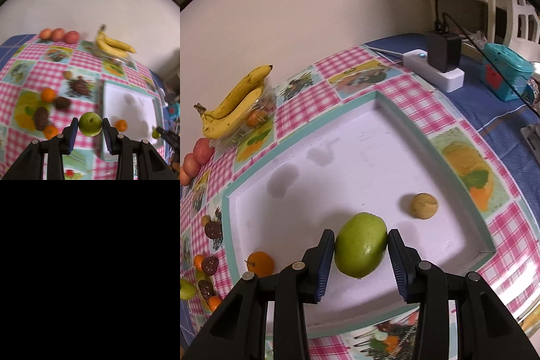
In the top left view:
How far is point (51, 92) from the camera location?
0.632 ft

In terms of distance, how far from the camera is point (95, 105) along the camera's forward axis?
239 millimetres

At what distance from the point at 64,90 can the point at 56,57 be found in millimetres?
152

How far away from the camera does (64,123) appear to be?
0.190m

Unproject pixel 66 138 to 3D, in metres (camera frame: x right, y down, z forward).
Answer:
(-0.022, 0.044, 0.067)

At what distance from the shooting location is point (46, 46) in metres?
0.321

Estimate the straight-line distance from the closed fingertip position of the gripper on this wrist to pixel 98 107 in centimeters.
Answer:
11.5

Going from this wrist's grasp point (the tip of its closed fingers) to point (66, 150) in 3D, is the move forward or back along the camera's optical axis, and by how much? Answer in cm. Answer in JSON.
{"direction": "back", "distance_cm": 7.1}

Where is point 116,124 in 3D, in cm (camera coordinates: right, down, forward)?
(7.1, 9.1, 20.4)

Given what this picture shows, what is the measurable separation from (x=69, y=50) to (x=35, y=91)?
0.756ft

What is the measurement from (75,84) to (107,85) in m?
0.110

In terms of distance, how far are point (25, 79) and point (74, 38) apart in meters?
0.282

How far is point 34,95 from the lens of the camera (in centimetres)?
20.0

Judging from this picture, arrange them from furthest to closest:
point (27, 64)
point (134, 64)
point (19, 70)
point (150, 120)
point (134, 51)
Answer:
point (134, 64)
point (134, 51)
point (150, 120)
point (27, 64)
point (19, 70)

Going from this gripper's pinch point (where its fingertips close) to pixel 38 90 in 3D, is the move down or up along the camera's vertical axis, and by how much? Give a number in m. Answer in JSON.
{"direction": "up", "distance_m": 0.048}

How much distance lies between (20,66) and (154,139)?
60.3 centimetres

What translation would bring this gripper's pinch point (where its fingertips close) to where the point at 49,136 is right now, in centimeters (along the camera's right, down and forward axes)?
(-8.2, 4.7, 1.2)

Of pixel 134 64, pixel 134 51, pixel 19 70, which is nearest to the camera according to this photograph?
pixel 19 70

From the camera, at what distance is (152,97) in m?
0.318

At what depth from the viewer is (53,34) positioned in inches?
12.76

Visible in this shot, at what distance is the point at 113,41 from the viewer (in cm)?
32.8

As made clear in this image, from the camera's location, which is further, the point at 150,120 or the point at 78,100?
the point at 150,120

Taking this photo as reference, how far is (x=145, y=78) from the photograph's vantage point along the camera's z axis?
1.358ft

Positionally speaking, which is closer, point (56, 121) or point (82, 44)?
point (56, 121)

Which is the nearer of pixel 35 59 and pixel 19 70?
pixel 19 70

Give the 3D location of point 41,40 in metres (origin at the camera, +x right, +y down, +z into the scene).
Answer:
(-0.254, -0.268, 0.343)

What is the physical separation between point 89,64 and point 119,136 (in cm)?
28.7
